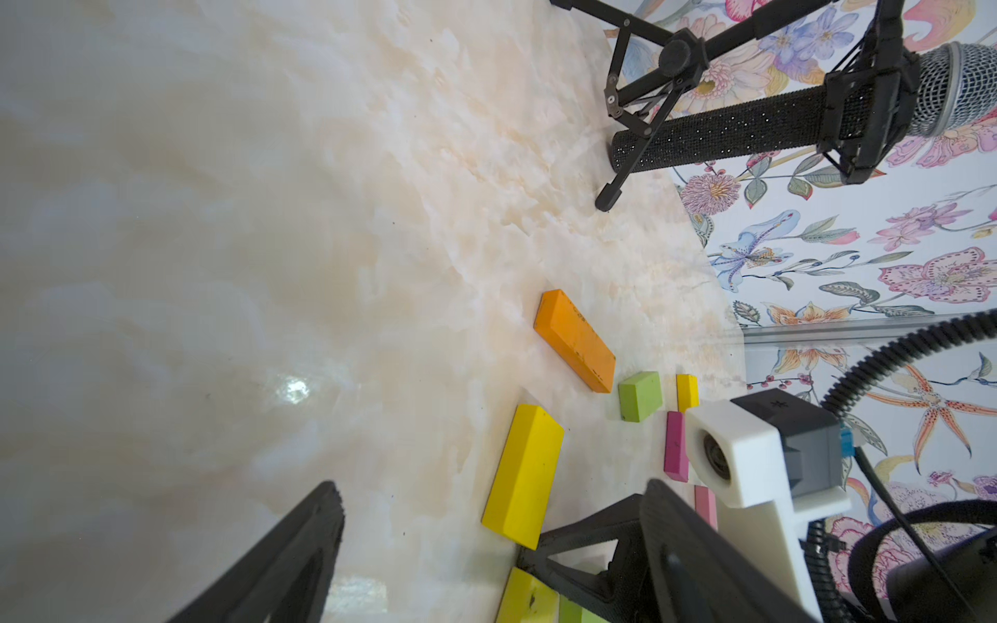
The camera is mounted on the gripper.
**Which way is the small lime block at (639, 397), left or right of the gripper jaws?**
right

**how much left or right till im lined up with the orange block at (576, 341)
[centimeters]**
5.4 cm to the right

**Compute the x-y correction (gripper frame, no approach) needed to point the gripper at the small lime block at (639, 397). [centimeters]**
12.1 cm to the right, 10.9 cm down

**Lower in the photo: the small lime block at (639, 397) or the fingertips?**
the fingertips

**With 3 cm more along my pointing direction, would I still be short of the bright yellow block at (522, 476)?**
yes

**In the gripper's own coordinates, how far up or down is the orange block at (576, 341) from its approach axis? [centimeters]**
3.6 cm down

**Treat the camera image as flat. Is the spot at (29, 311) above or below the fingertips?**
above

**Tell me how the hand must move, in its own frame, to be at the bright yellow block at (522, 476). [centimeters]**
1.4 cm to the right, 6.4 cm down, 5.8 cm forward

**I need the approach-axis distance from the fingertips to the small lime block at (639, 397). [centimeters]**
approx. 16.5 cm

